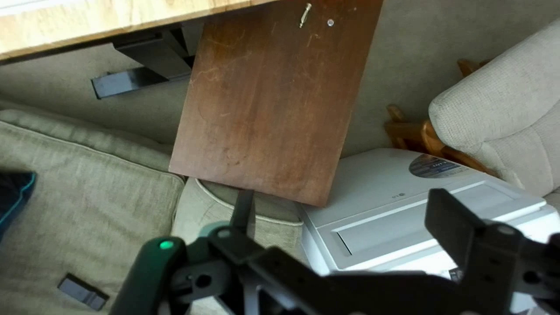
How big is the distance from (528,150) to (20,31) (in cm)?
135.4

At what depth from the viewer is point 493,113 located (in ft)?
3.263

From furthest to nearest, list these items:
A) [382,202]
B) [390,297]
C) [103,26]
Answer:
1. [382,202]
2. [103,26]
3. [390,297]

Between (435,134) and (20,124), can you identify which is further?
(435,134)

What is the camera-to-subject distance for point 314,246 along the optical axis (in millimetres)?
750

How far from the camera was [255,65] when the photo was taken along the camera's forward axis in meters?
0.770

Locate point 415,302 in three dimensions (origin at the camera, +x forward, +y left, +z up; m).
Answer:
(0.085, -0.035, -0.038)

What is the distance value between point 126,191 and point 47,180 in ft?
0.674

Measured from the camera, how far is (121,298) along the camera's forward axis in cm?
8.5

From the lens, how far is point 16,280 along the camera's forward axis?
0.897 metres

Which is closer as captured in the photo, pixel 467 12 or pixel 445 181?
pixel 445 181

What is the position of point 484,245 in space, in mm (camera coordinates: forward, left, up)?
(102, -64, -27)

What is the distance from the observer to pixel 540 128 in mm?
1068

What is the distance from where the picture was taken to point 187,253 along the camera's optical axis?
111 mm

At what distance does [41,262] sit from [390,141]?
1.369 meters

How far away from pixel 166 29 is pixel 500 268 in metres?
0.658

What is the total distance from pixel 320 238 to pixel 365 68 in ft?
3.196

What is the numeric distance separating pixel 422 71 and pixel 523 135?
1.792ft

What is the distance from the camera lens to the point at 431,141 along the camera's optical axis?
1.081 m

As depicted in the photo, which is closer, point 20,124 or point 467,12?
point 20,124

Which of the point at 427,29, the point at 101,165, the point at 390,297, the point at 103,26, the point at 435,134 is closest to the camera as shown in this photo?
the point at 390,297

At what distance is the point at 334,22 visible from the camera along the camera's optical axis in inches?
30.73

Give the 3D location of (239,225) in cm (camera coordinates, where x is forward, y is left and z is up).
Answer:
(12.5, 1.6, -2.6)
